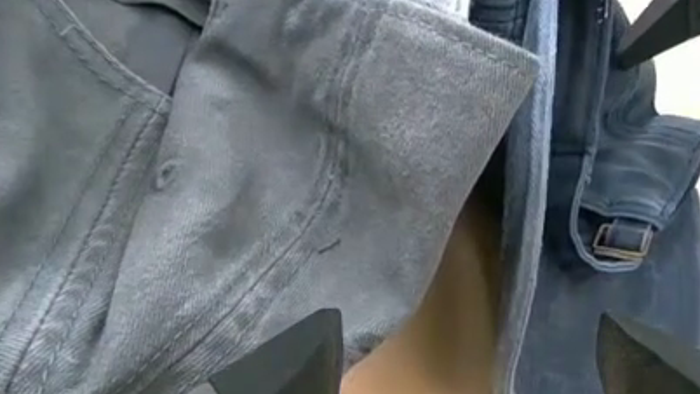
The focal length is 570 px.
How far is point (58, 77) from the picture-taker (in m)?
0.16

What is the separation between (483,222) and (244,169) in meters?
0.11

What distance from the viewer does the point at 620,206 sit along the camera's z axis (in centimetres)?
22.6

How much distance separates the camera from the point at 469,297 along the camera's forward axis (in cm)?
20.3

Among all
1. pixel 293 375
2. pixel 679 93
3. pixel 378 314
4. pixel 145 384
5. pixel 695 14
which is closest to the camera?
pixel 293 375

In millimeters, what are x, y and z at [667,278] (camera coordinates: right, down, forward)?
(143, 36, 234)

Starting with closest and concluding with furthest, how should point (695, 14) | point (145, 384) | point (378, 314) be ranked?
1. point (145, 384)
2. point (378, 314)
3. point (695, 14)

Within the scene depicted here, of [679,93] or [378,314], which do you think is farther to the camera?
[679,93]

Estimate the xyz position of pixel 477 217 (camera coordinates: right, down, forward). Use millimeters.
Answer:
(52, 8, 223)

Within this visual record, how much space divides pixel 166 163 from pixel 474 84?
0.269 ft

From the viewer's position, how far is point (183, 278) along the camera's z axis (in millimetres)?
126

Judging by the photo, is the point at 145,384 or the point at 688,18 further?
the point at 688,18

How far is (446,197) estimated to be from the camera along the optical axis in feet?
0.42

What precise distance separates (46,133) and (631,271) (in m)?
0.21

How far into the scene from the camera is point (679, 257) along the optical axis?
242 millimetres

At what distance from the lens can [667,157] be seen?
248 mm

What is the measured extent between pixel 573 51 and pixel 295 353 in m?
0.18

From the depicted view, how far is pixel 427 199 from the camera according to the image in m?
0.13

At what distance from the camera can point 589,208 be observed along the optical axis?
0.22m

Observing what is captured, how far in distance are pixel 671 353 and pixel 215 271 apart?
0.315 ft

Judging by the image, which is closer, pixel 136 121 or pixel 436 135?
pixel 436 135

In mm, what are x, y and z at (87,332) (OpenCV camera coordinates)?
(-51, 27, 116)

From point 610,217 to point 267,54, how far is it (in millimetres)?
148
